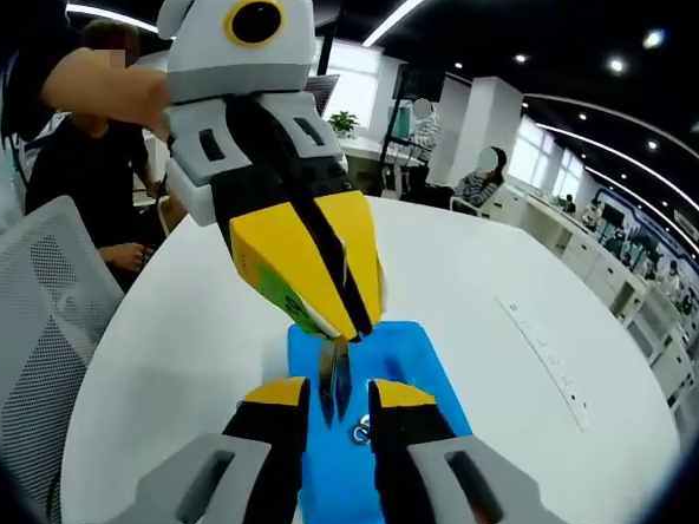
Say how far the tweezers near (338,382) is from the point at (487,99).
~4547 millimetres.
How much distance lies between the point at (360,221) and the point at (413,161), point to point?
~2258 millimetres.
which of the point at (352,434) and the tweezers near (338,382) does the camera see from farther away
The point at (352,434).
Estimate the distance between the camera and the point at (487,99).
~2970 millimetres.
How far does the point at (550,247) lie from the point of view of this shot?
~2706 millimetres.
the depth at the point at (413,161)?
~2076 millimetres.
